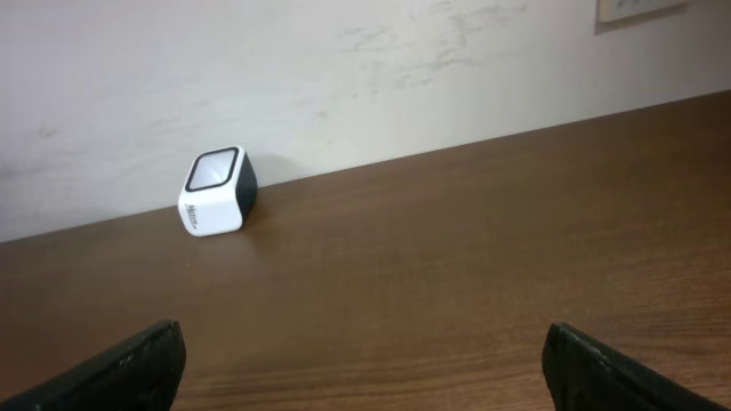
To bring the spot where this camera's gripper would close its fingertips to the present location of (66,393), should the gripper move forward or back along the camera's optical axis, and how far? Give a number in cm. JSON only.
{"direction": "back", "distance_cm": 3.5}

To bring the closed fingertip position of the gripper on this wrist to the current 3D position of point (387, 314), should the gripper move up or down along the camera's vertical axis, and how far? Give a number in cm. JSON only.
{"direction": "down", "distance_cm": 6.3}

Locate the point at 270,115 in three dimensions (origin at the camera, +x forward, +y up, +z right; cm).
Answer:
(59.1, 14.1, -14.7)

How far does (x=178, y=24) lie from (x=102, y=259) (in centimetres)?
36.6

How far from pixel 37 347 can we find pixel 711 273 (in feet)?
2.136

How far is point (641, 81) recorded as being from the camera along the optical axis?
0.555m

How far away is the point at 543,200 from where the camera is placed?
0.422 meters

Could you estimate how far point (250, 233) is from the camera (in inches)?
20.31

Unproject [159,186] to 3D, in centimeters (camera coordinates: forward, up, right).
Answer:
(65.7, 3.1, -36.1)

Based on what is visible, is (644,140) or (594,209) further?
(644,140)

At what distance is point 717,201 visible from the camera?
1.160 ft

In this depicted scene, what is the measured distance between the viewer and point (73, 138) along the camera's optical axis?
616 mm

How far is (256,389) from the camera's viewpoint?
29.2cm

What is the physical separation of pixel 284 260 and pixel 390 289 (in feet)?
0.479

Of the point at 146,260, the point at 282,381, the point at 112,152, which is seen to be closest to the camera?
the point at 282,381

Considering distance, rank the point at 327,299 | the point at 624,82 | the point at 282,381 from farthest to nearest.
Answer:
1. the point at 624,82
2. the point at 327,299
3. the point at 282,381

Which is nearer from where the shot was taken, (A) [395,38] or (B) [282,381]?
(B) [282,381]

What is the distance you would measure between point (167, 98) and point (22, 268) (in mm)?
362

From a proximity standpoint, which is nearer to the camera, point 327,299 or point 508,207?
point 327,299

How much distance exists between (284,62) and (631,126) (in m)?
0.513

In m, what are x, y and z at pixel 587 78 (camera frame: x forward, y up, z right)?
(0.555, 0.190, 0.340)

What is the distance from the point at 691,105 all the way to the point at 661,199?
285mm

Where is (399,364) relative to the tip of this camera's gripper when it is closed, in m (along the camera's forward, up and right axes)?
(0.188, -0.088, 0.028)

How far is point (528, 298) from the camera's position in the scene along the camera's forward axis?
307 mm

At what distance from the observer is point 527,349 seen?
0.879 ft

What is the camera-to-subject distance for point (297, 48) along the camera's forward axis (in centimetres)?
54.2

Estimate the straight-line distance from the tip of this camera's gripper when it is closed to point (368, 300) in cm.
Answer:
26.1
